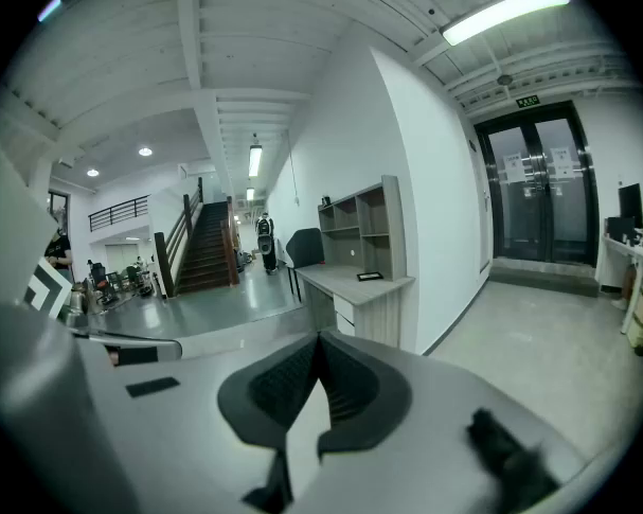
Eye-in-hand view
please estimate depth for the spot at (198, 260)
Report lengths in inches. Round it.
127 in
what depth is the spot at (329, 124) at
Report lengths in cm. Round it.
125 cm
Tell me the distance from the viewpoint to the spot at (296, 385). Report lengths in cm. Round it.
8 cm
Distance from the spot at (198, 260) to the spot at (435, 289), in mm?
4326 mm
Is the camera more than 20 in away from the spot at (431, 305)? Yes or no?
Yes
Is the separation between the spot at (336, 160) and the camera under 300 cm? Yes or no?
Yes
